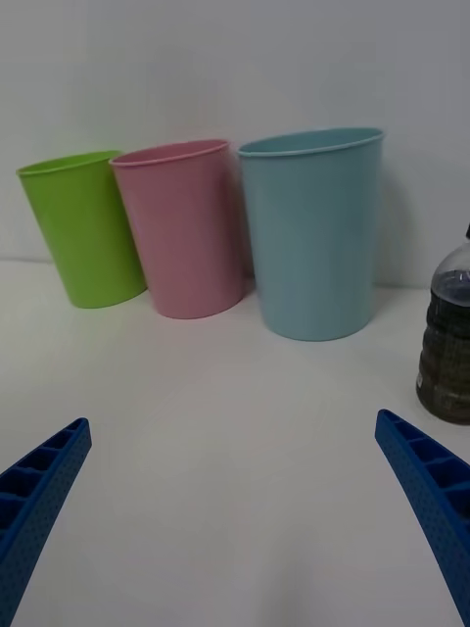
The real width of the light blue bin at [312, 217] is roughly 0.142 m.
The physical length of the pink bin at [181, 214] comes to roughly 0.265 m.
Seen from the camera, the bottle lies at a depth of 0.325 m.
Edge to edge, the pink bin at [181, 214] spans 0.142 m.
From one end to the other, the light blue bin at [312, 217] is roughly 0.266 m.
